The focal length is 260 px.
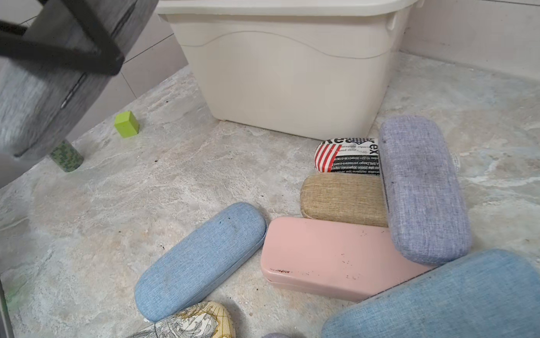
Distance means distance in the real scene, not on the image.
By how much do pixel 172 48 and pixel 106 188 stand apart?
1.390 feet

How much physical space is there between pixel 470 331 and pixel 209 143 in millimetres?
391

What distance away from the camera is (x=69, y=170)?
46.8cm

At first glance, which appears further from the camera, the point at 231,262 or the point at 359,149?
the point at 359,149

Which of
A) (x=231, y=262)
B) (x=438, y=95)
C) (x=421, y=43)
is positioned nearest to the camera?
(x=231, y=262)

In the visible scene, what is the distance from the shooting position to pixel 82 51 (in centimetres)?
17.8

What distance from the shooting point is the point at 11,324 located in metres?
0.289

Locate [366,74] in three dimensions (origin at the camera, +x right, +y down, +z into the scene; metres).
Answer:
(0.102, -0.092, 0.301)

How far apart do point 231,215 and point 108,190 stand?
25.4cm

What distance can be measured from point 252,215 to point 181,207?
12.7 cm

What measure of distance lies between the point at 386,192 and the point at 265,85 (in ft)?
0.667

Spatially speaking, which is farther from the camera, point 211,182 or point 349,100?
point 211,182

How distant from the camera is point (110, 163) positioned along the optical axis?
465 mm

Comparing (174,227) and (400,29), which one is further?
(174,227)

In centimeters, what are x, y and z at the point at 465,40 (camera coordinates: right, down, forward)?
(31.2, -18.7, 46.7)

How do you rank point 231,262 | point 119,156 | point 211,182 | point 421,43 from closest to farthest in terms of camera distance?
point 231,262 < point 211,182 < point 119,156 < point 421,43

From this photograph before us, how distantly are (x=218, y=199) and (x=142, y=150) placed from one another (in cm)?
20.4

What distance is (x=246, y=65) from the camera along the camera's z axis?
355mm

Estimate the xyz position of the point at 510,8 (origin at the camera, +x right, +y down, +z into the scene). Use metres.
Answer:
(0.334, -0.204, 0.416)

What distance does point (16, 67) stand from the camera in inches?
6.57

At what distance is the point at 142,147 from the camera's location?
0.479m

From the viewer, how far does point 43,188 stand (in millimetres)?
454

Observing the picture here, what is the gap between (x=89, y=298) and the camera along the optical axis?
0.298m
